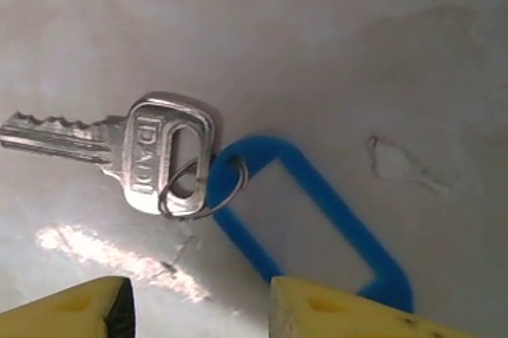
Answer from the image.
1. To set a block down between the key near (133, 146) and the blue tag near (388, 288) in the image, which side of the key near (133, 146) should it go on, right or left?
right
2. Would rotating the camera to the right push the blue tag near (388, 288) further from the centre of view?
no
